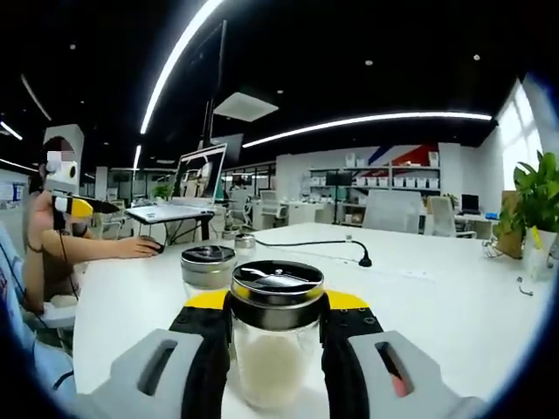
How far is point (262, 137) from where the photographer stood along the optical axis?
15.151ft

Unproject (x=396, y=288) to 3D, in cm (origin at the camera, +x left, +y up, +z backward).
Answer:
(-24.5, -16.4, -29.5)

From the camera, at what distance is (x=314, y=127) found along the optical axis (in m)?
3.78

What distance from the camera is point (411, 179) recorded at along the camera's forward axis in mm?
3772

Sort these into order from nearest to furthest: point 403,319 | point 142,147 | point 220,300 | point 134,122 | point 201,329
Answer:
point 201,329, point 220,300, point 403,319, point 134,122, point 142,147

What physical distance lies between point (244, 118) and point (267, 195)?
1.78m

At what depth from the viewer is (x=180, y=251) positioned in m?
0.51

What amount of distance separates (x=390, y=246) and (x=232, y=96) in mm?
3014

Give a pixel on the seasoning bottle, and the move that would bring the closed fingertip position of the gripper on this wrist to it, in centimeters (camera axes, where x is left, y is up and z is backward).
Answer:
[277, 336], offset (1.1, -1.7, 4.1)

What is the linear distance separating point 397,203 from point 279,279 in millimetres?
1423

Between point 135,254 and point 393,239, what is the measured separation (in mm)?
973

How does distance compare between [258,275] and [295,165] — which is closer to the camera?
[258,275]

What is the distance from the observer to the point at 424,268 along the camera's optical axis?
36.1cm

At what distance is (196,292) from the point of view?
0.14 meters

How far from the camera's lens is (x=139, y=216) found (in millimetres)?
452

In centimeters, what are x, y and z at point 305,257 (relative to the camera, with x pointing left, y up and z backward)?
(-8.2, -14.3, -52.9)

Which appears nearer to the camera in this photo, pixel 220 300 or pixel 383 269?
pixel 220 300

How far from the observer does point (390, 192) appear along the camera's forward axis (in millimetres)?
1254

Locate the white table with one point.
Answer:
(454, 314)
